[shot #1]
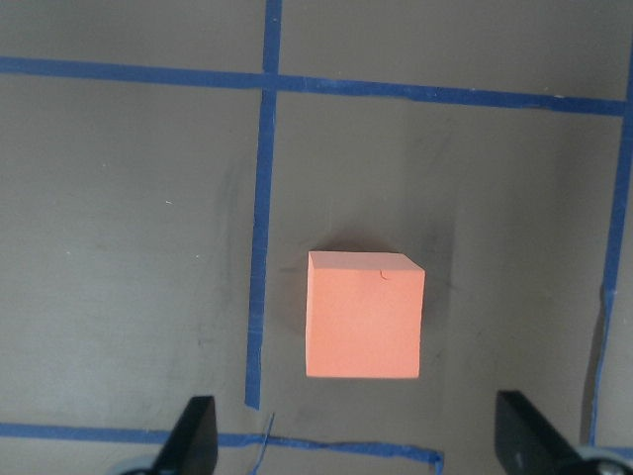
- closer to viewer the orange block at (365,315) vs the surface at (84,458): the orange block at (365,315)
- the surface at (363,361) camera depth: 251 millimeters
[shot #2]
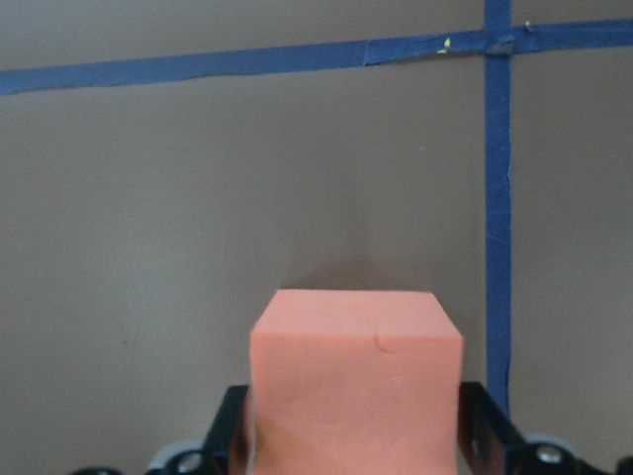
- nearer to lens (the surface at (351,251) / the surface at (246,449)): the surface at (246,449)
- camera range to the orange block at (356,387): 129 millimeters
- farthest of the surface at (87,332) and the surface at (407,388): the surface at (87,332)
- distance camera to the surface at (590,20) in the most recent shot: 170 millimeters
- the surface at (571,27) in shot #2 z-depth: 170 millimeters
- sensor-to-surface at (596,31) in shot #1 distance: 287 millimeters
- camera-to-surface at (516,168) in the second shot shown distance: 178 millimeters
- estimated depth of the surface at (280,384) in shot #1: 311 millimeters
